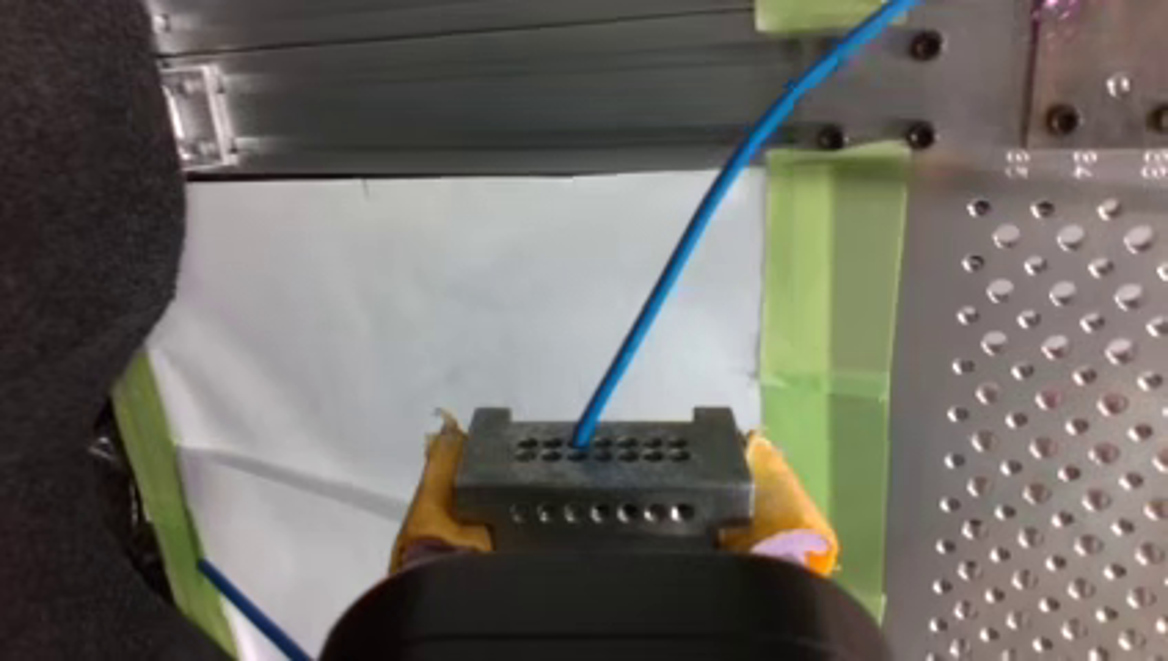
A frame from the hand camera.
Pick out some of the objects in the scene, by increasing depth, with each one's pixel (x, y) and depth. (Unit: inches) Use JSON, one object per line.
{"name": "green tape", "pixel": [836, 221], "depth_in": 12.2}
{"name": "perforated metal plate", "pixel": [1028, 494], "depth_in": 12.6}
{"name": "white paper sheet", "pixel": [307, 351], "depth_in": 17.6}
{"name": "green tape", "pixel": [139, 406], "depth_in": 20.5}

